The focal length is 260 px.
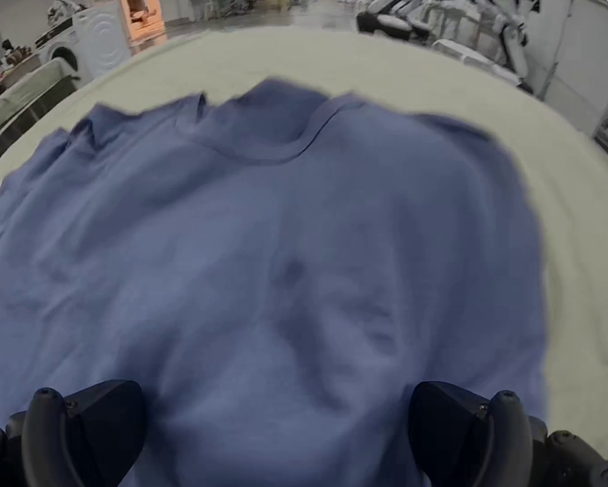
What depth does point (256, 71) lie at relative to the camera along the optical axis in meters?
0.279

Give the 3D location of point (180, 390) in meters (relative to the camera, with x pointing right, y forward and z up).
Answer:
(-0.047, 0.080, -0.057)

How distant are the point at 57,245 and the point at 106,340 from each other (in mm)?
84

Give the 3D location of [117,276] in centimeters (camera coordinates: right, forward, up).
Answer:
(-8.9, 10.0, -1.4)

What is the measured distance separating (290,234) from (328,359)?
55 mm

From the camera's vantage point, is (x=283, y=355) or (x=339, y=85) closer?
(x=283, y=355)

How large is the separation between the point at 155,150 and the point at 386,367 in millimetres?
176

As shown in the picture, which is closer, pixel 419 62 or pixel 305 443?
pixel 305 443

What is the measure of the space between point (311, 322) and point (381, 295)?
30mm

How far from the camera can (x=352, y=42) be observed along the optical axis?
1.443 ft

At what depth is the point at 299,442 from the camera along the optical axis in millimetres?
72

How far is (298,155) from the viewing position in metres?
0.141

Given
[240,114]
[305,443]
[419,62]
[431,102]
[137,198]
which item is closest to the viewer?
[305,443]

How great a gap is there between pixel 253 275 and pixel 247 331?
0.90 inches

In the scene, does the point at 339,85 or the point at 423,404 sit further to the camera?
the point at 339,85

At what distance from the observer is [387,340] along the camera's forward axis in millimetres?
95

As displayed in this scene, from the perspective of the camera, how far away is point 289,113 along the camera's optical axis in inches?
6.55

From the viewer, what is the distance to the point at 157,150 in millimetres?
141

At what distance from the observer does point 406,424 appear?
0.252 feet

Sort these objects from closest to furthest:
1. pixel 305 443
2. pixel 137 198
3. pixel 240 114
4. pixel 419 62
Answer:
pixel 305 443, pixel 137 198, pixel 240 114, pixel 419 62

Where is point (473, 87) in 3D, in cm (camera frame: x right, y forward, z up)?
(31.1, 34.6, 28.5)

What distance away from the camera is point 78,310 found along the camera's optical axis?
0.302 ft

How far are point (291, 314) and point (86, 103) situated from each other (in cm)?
46.0
